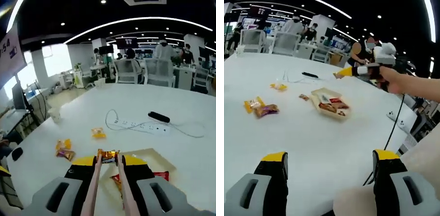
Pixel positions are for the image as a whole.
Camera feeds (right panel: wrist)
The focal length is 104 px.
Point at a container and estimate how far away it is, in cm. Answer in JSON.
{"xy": [322, 92], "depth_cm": 53.8}
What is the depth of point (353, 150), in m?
0.325
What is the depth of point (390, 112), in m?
0.676
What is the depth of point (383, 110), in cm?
73.3
